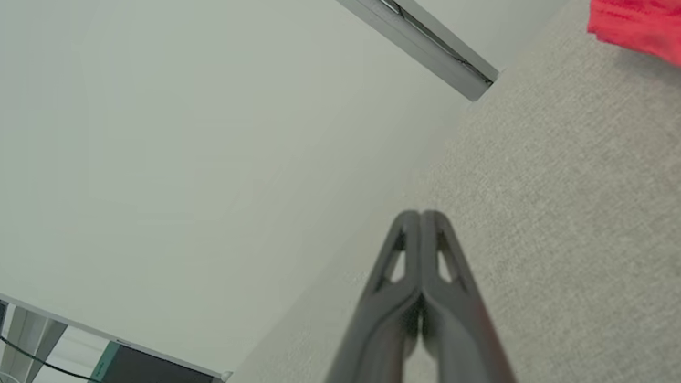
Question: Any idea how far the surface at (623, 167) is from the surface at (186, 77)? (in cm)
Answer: 68.6 centimetres.

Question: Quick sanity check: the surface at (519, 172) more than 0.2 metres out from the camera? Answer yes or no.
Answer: Yes.

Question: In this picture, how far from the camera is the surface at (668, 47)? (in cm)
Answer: 15.7 centimetres.

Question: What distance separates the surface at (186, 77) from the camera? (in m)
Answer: 0.746 metres.

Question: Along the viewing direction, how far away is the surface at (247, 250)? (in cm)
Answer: 94.9 centimetres.

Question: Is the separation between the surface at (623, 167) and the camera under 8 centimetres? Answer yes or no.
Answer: No.

